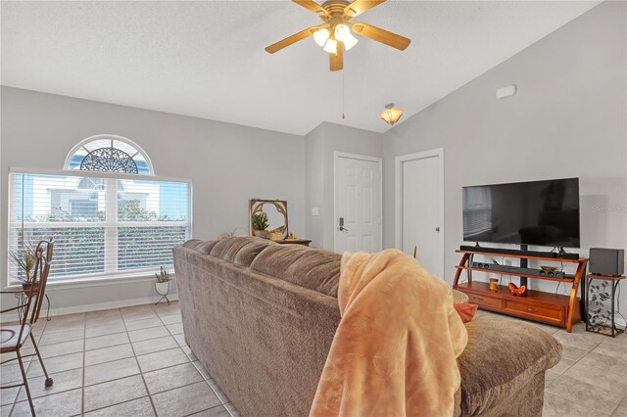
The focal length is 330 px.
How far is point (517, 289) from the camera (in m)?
3.568
